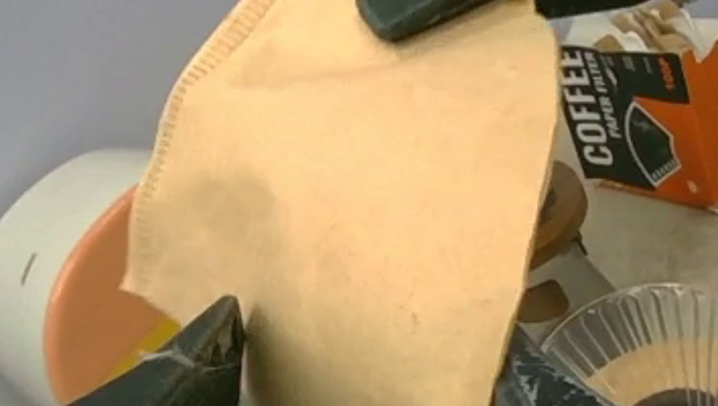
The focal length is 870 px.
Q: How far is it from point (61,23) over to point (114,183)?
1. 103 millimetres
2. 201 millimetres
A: 2.
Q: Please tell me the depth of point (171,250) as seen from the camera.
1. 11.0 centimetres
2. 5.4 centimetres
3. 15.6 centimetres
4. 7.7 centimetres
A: 3.
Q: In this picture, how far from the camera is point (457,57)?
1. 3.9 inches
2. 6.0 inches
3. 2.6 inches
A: 2.
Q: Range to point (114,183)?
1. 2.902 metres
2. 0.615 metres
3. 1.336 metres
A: 2.
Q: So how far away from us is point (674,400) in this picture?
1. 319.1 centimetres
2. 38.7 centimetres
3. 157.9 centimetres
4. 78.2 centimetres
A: 2.
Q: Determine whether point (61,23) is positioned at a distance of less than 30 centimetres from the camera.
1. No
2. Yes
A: 1.
